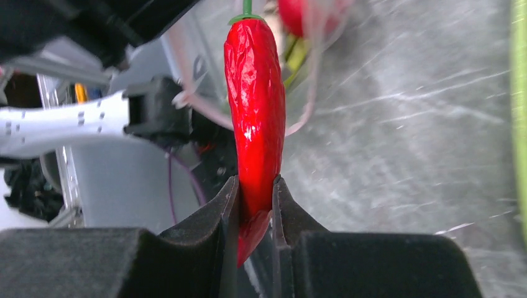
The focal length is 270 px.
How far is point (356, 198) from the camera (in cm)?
34.3
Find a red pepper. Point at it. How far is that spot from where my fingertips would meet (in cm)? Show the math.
Where the fingertips would meet: at (257, 181), depth ~ 14.9 cm
Red pepper: at (255, 85), depth ~ 12.6 cm
Ahead = object depth - fingertip depth = 12.6 - 14.9 = -2.3 cm
Right of the fingertips ~ 0.0 cm
Down from the fingertips ~ -4.8 cm
Total distance = sqrt(ahead**2 + right**2 + down**2) = sqrt((-2.3)**2 + 0.0**2 + (-4.8)**2) = 5.3 cm
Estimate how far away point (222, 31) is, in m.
0.48
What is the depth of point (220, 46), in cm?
47.6
